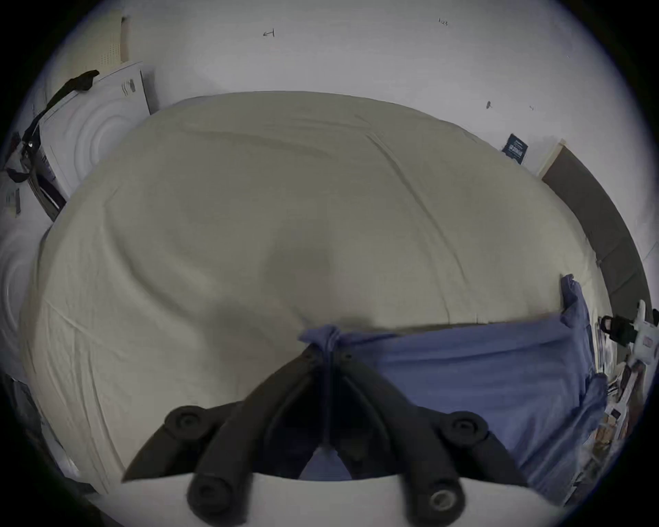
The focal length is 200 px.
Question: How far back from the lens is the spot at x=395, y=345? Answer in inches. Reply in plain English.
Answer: The spot at x=395, y=345 sits about 5.5 in away.

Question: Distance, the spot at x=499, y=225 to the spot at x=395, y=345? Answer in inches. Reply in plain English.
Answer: Somewhere around 10.0 in.

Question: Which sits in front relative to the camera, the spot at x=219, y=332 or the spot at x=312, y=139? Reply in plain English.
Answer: Closer: the spot at x=219, y=332

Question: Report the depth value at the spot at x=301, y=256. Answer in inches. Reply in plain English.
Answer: Close to 5.9 in.

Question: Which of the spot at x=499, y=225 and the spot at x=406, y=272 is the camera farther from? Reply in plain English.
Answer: The spot at x=499, y=225 is the farther one.

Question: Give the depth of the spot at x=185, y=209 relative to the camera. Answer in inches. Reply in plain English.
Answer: Depth: 6.4 in.

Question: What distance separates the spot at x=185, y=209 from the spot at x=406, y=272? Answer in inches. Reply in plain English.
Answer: Close to 8.8 in.

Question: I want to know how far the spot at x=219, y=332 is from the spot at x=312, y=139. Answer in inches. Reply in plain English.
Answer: Looks like 11.0 in.

